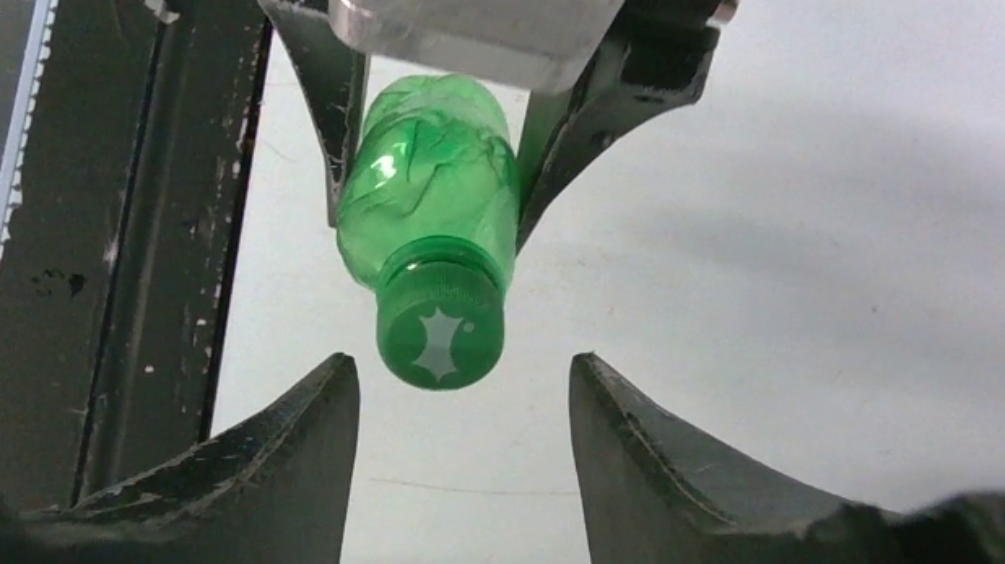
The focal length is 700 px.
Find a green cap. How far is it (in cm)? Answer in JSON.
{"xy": [441, 329], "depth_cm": 15.9}
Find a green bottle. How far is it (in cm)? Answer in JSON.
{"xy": [431, 190], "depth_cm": 19.2}
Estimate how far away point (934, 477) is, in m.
0.514
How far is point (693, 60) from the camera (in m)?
0.158
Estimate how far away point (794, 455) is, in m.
0.489
